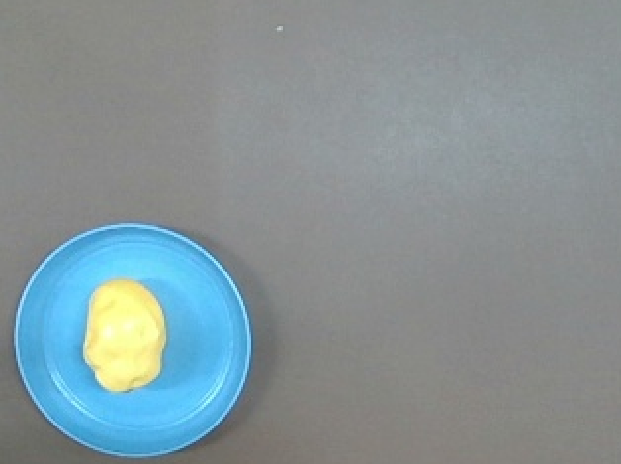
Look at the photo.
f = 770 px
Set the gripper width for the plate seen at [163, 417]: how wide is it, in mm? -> 198mm
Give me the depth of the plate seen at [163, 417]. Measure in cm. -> 66.5cm
